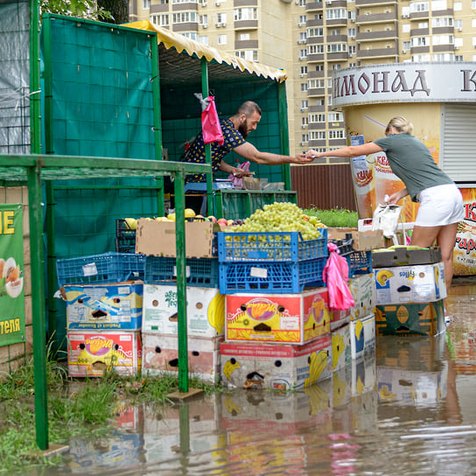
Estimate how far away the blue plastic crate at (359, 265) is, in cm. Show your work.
Endpoints: (345, 255), (371, 251)
True span ≈ 24.6 cm
Span in pixels = sqrt((371 - 345)^2 + (255 - 251)^2) = 26 px
Focal length ≈ 830 px
Depth = focal length * true span / span in pixels = 830 * 24.6 / 26 = 785.3 cm
